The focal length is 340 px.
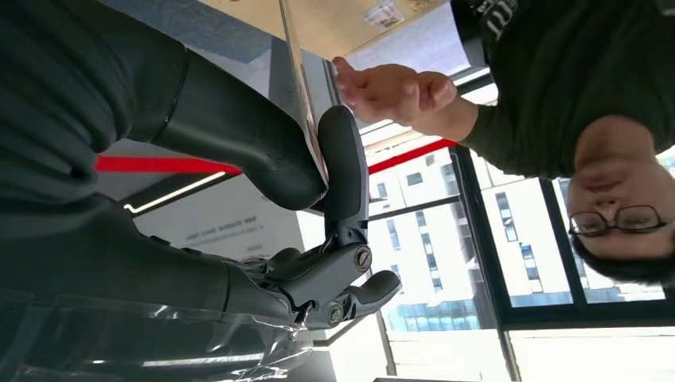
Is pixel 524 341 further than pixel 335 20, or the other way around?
pixel 524 341

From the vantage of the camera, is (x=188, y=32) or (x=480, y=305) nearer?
(x=188, y=32)

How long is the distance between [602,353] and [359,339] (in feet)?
7.10

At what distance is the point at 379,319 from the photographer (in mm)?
4019

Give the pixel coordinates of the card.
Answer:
[297, 75]

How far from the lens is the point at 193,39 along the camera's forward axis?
1.73 meters

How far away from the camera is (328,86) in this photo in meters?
1.59

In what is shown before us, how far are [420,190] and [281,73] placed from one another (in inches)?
107.16

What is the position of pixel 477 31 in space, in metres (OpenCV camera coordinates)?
(0.372, -0.433, 0.897)

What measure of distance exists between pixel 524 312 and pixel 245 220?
2908 mm

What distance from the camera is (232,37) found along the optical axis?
1797mm

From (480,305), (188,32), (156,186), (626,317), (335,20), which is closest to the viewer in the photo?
(335,20)

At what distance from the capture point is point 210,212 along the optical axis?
3965 mm

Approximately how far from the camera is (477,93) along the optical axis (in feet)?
10.75

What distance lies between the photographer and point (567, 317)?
3.03 m

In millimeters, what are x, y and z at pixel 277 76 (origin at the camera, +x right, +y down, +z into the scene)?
(-250, -503, 1439)

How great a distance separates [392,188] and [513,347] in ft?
6.65

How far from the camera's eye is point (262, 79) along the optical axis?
2355 mm
